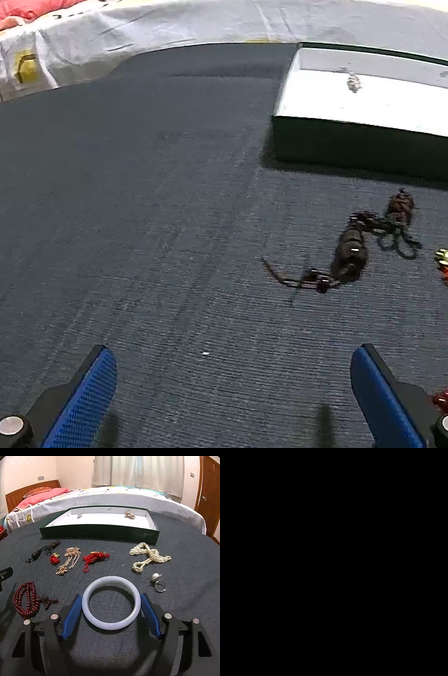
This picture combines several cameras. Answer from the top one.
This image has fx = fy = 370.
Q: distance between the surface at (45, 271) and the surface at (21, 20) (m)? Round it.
approximately 1.03 metres
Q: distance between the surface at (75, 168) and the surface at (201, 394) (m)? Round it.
approximately 0.22 metres
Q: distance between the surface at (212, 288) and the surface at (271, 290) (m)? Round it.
approximately 0.03 metres
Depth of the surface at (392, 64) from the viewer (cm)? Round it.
approximately 36 centimetres
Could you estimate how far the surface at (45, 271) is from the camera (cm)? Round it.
approximately 20 centimetres
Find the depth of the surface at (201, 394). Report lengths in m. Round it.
approximately 0.14 metres
